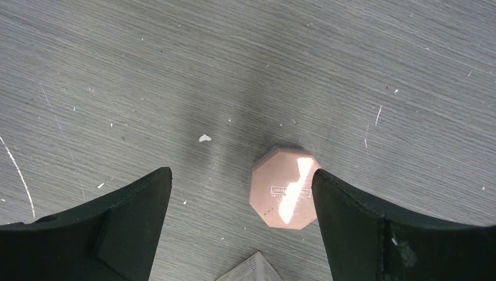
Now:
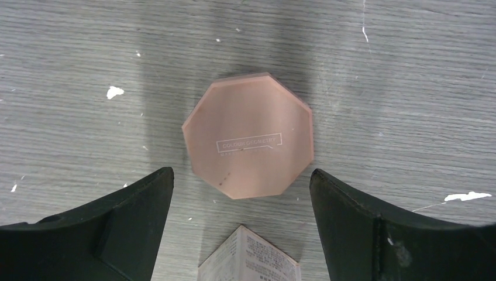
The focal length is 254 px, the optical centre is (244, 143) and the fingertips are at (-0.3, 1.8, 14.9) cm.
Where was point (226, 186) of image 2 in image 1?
[268, 216]
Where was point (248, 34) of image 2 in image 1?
[300, 126]
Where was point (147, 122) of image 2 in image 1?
[219, 162]
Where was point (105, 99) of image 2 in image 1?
[197, 141]
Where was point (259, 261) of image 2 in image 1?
[271, 279]
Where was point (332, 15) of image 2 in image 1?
[349, 128]
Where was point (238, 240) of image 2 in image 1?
[258, 260]
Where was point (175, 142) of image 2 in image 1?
[234, 181]
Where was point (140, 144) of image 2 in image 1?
[207, 176]
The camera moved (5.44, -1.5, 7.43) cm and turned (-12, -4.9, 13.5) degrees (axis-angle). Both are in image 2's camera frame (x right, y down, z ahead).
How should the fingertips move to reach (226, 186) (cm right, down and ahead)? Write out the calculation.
In image 1: (268, 216)
Lens distortion: small
Without the rotation = (268, 216) rotated by (12, 4.9, -13.5) degrees = (299, 152)
Disparity in x = 299 − 226 = 73 px
Pixels from centre = 299 − 244 = 55 px
Depth = (focal length × move right − pixels from centre × move ahead) / disparity = (254 × 5.44 − 55 × 7.43) / 73 = (1381.76 − 408.65) / 73 = 973.11 / 73 = 13.3 cm
Right of the camera = (x − centre x) × depth / focal length = (226 − 244) × 13.3 / 254 = -0.9 cm
Down from the camera = (y − centre y) × depth / focal length = (186 − 143) × 13.3 / 254 = 2.3 cm
Offset = (right, down, depth) − fingertips = (-0.9, 2.3, 13.3) − (-0.3, 1.8, 14.9) = (-0.6, 0.5, -1.6) cm
Between the fingers? yes
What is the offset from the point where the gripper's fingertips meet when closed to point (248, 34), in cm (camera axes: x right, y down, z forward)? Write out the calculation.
In image 1: (300, 126)
Lens distortion: small
Without the rotation = (300, 126) rotated by (12, 4.9, -13.5) degrees = (314, 54)
Disparity in x = 314 − 248 = 66 px
Pixels from centre = 314 − 244 = 70 px
Depth = (focal length × move right − pixels from centre × move ahead) / disparity = (254 × 5.44 − 70 × 7.43) / 66 = (1381.76 − 520.1) / 66 = 861.66 / 66 = 13.1 cm
Right of the camera = (x − centre x) × depth / focal length = (248 − 244) × 13.1 / 254 = 0.2 cm
Down from the camera = (y − centre y) × depth / focal length = (34 − 143) × 13.1 / 254 = -5.6 cm
Offset = (right, down, depth) − fingertips = (0.2, -5.6, 13.1) − (-0.3, 1.8, 14.9) = (0.5, -7.4, -1.8) cm
Between the fingers? no
